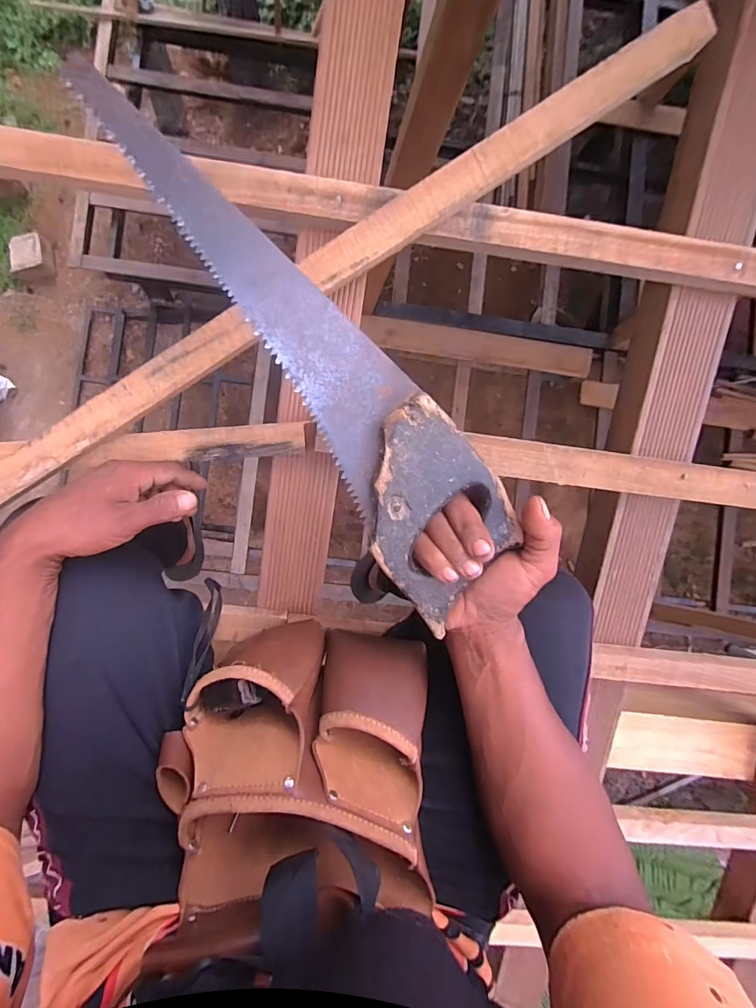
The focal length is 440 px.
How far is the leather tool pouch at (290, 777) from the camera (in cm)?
37.6
